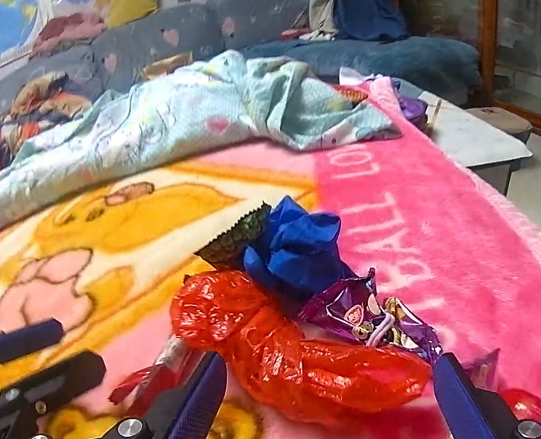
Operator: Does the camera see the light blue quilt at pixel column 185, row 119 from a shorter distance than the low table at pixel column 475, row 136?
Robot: yes
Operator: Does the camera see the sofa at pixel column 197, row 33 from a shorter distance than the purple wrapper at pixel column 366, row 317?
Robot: no
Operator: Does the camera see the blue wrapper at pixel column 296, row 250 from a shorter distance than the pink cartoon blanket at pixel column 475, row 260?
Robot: yes
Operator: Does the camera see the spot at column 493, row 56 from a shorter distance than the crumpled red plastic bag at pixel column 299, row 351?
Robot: no
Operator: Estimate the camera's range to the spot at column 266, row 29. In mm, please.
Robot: approximately 2537 mm
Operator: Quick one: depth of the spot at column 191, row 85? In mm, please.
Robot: approximately 523 mm
